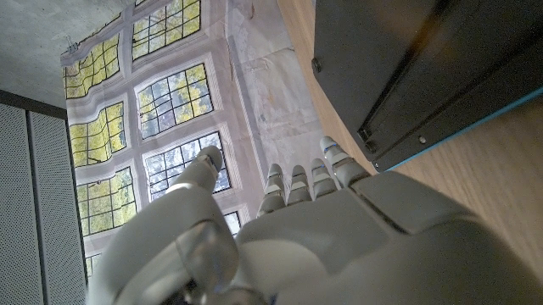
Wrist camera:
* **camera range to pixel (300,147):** 541 mm
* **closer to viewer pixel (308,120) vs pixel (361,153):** pixel (361,153)
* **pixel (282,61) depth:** 587 mm
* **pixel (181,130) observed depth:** 600 mm
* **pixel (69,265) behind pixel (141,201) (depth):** 503 mm
